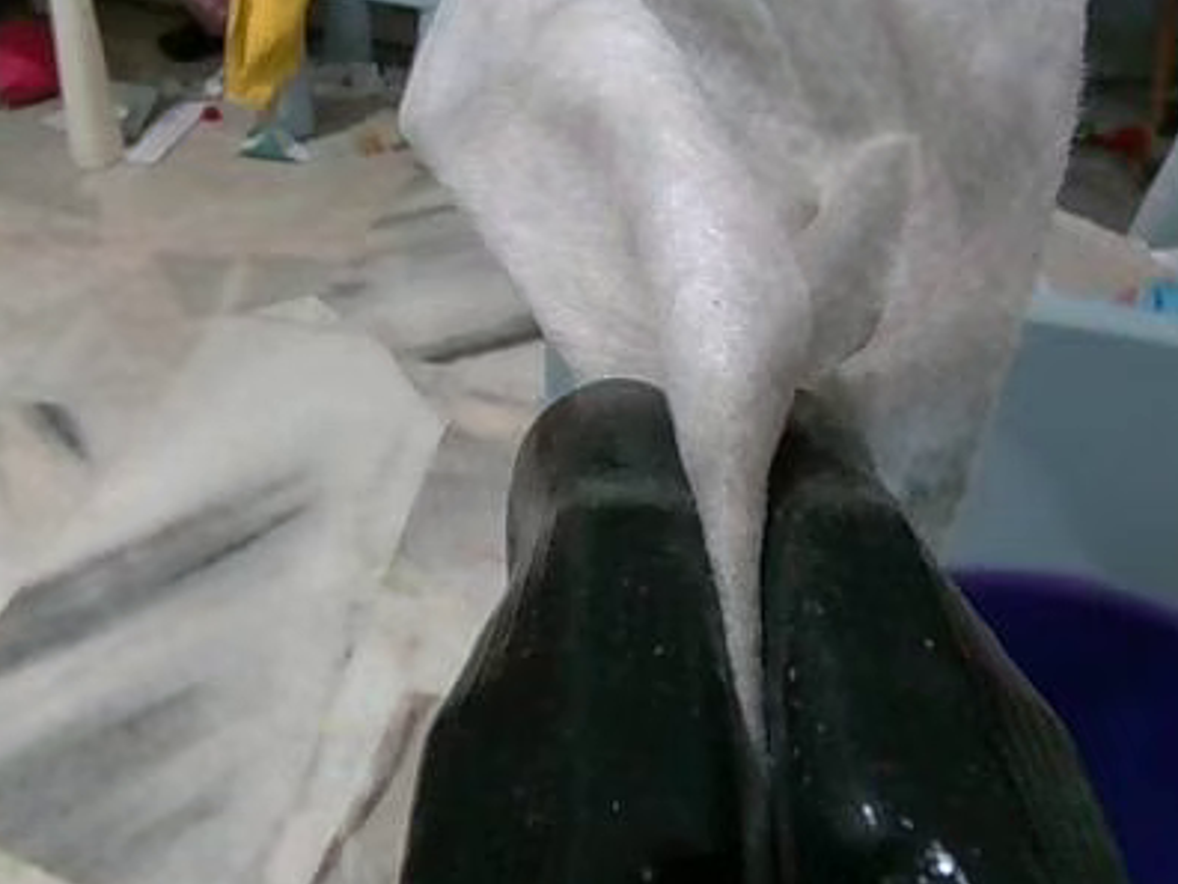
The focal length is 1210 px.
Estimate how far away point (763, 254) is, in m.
0.087
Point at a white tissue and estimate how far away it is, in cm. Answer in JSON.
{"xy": [745, 87], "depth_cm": 10.5}
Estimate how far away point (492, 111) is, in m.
0.124
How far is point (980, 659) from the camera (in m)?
0.063
